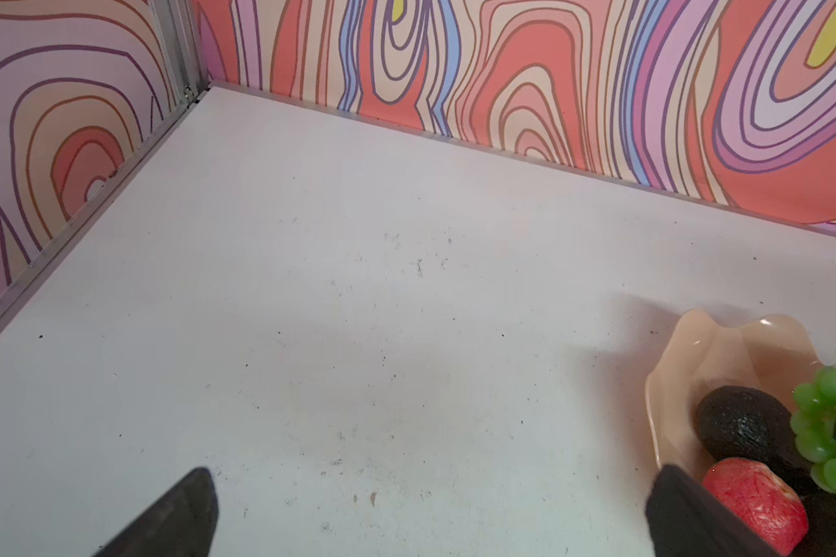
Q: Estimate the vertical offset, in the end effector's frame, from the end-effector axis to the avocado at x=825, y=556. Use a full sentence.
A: In the gripper frame, the vertical correction needed to align with the avocado at x=825, y=556 is 21.0 cm down.
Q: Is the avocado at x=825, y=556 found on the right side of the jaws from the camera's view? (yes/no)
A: yes
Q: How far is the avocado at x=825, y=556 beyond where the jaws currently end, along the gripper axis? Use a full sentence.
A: The fingertips would draw level with the avocado at x=825, y=556 after a forward move of 10.6 cm.
